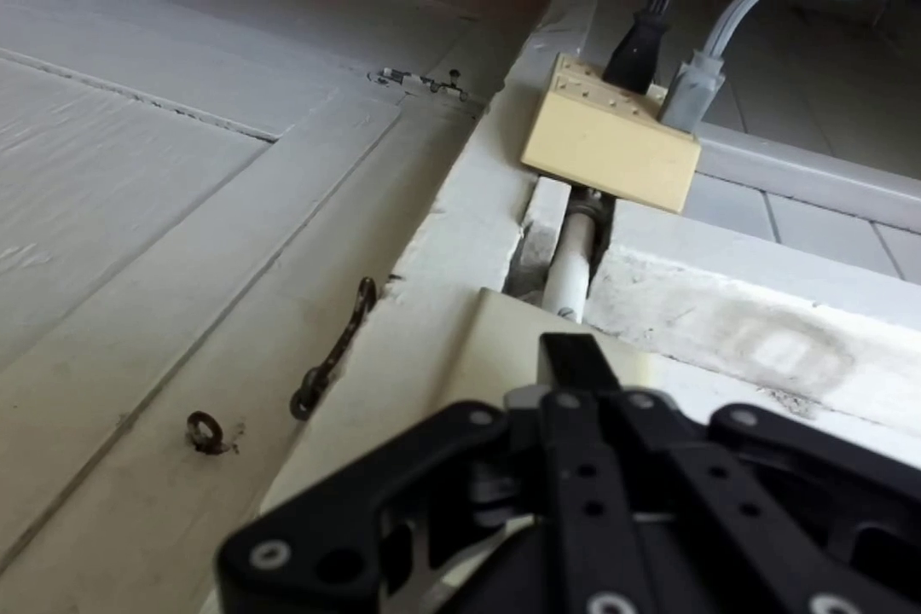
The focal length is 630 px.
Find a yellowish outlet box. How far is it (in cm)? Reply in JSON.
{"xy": [603, 146], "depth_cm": 31.7}
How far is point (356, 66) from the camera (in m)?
0.553
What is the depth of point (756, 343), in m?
0.288
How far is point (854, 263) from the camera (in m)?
0.429
